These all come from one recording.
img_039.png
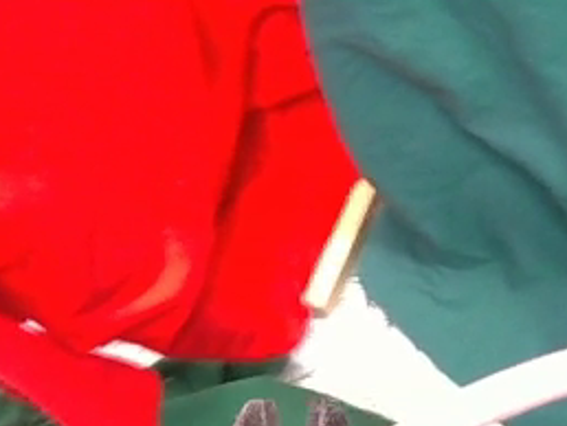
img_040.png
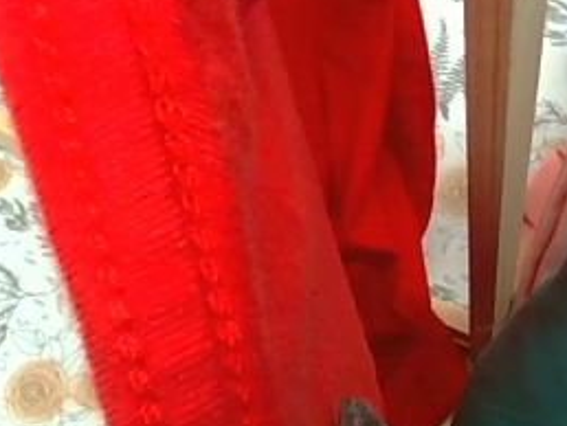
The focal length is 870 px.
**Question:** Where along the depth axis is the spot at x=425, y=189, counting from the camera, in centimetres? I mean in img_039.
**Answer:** 42.1

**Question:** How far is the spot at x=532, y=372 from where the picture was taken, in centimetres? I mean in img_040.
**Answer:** 24.2

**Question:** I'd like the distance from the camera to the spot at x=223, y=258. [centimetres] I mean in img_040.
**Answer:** 7.2

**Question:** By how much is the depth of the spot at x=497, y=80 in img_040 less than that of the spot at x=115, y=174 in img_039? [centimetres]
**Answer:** 12.7

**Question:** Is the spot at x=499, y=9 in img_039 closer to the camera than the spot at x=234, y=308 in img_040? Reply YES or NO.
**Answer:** NO

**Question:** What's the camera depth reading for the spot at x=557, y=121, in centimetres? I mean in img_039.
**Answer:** 33.3

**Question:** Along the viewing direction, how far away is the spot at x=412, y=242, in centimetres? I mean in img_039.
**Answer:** 48.3

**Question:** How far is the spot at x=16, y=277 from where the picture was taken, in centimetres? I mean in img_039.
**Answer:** 30.4

